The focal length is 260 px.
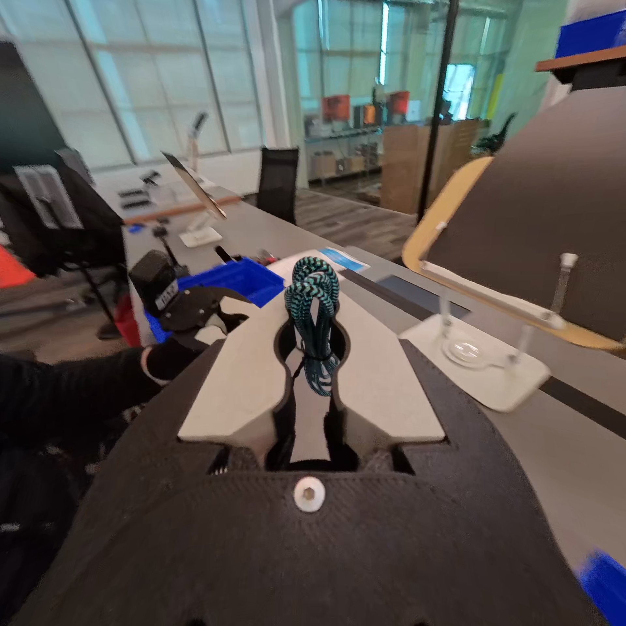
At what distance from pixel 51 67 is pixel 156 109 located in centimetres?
114.3

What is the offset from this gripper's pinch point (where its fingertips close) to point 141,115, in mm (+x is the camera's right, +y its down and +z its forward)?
(-2579, -2945, 3785)

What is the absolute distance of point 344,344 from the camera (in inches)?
3.84

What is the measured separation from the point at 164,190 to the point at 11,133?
193.7cm

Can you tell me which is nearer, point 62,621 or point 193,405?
point 62,621

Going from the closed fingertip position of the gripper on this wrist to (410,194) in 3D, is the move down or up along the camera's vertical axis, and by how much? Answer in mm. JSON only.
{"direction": "up", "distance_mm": 1464}

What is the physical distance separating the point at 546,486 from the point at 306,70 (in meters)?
6.211

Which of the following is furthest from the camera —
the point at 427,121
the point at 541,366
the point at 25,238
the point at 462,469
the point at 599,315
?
the point at 427,121

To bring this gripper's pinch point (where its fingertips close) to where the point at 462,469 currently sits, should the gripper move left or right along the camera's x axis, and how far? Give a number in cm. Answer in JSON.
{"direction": "right", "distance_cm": 3.2}

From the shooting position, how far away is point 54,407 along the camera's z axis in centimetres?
39.0

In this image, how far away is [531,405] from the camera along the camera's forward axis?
16.73 inches

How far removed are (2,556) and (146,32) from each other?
18.407ft

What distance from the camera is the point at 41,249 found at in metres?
1.679

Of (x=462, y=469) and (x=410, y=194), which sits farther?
(x=410, y=194)

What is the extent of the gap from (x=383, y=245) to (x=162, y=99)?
412.7cm

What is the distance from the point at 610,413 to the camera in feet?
1.324

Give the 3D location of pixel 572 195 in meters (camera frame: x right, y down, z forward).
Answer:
(0.365, -0.166, 0.370)

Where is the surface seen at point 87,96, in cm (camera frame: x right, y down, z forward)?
(-307.0, -295.0, 357.6)

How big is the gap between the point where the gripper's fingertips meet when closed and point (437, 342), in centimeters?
48.3

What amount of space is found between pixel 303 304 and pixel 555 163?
20.81 inches

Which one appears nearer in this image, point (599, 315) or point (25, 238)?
point (599, 315)

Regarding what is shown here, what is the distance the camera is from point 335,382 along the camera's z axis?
3.07 inches

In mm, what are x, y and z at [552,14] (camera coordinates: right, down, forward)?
(2723, -3386, 2983)

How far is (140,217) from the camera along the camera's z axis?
64.58 inches

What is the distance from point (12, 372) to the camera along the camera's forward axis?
359mm

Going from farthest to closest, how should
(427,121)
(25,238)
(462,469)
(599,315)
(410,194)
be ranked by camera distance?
(427,121)
(410,194)
(25,238)
(599,315)
(462,469)

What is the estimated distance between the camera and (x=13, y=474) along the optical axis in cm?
30.4
